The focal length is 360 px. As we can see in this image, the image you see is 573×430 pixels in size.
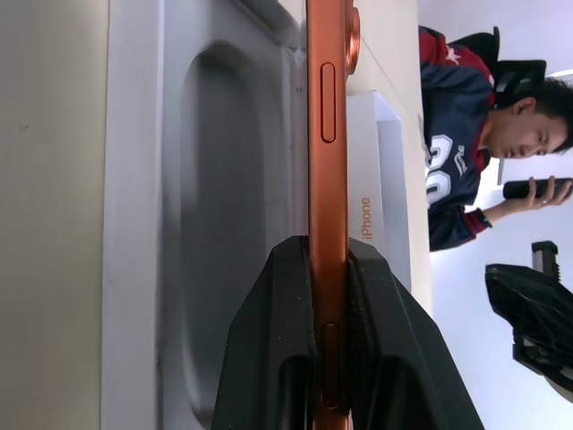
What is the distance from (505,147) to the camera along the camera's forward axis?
0.92 metres

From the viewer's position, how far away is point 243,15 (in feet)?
0.48

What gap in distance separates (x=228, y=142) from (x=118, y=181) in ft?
0.17

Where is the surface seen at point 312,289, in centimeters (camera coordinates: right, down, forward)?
(0.5, 1.6, 7.5)

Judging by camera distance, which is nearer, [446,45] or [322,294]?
[322,294]

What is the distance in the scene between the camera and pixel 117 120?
0.09 metres

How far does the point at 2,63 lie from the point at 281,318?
8.1 centimetres

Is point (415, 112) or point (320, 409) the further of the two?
point (415, 112)

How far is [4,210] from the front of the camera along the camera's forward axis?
75mm

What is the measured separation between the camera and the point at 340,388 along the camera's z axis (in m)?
0.07

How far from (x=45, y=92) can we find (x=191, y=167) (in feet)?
0.14

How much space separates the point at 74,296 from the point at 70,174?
1.19 inches

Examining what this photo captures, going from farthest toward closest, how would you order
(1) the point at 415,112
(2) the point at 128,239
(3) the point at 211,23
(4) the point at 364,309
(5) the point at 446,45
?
1. (5) the point at 446,45
2. (1) the point at 415,112
3. (3) the point at 211,23
4. (2) the point at 128,239
5. (4) the point at 364,309

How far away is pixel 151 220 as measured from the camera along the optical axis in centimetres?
8.9

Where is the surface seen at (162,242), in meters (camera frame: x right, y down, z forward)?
(-0.035, 0.007, 0.100)

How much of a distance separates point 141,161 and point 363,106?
0.19 m

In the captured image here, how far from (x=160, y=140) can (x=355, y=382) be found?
0.07 meters

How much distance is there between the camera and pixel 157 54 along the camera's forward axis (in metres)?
0.09

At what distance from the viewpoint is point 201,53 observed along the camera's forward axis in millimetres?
120

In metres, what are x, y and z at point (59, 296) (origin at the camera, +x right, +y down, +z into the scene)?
(-0.054, 0.019, 0.083)

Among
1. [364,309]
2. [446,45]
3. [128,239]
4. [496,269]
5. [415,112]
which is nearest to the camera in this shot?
[364,309]

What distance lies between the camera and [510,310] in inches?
6.59
